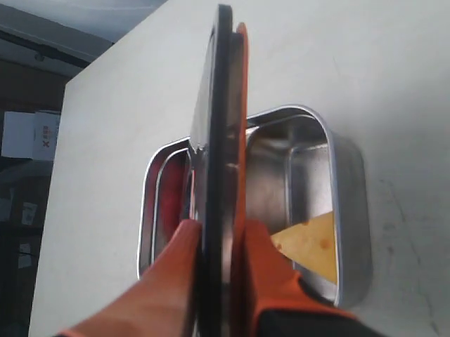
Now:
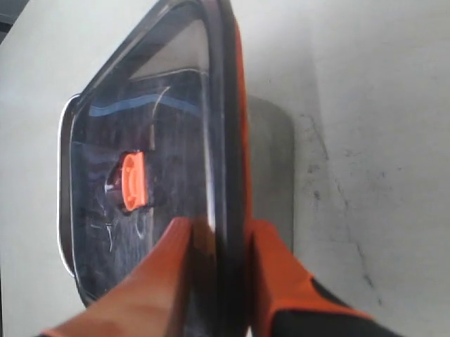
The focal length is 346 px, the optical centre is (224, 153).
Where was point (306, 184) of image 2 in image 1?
[381, 240]
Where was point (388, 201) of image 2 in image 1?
out of view
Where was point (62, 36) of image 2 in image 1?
[147, 85]
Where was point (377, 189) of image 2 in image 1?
[447, 250]
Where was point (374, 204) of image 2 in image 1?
[444, 263]
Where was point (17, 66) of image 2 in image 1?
[95, 103]
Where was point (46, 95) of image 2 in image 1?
[123, 131]
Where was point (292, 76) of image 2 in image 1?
[373, 148]
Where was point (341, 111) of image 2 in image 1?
[418, 182]
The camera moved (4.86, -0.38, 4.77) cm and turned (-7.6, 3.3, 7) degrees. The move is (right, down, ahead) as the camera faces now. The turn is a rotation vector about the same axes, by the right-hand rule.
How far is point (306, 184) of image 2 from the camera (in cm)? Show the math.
Same point in image 1: (381, 240)
Lens distortion: small
Without the rotation = (381, 240) rotated by (7.6, -3.3, -7) degrees = (361, 174)
Disparity in x = 361 - 306 = 55 px
Pixels from centre = 361 - 224 = 137 px
Depth = (focal length · move right - pixels from centre · move ahead) / disparity = (346 · 4.86 - 137 · 4.77) / 55 = (1681.56 - 653.49) / 55 = 1028.07 / 55 = 18.7 cm
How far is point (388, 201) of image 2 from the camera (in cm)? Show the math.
Same point in image 1: out of view, so can't triangulate
Depth ≈ 16.3 cm
